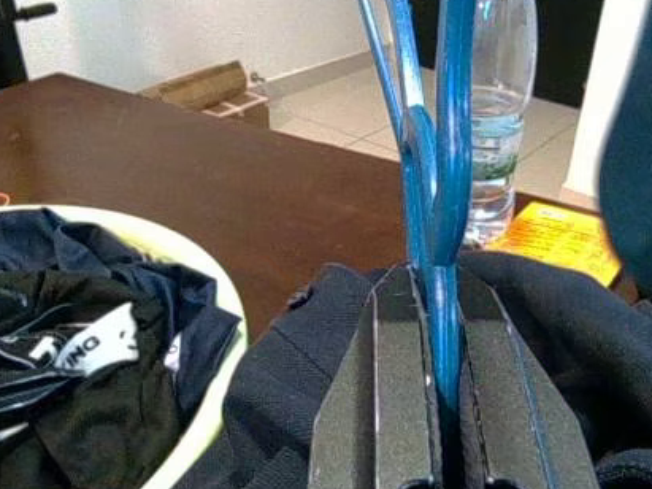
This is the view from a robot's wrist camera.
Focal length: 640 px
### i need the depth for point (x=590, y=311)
206 millimeters.

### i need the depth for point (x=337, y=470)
70 millimeters.

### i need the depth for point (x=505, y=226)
580 millimeters.

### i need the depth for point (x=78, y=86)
951 millimeters.

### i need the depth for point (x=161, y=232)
444 millimeters.

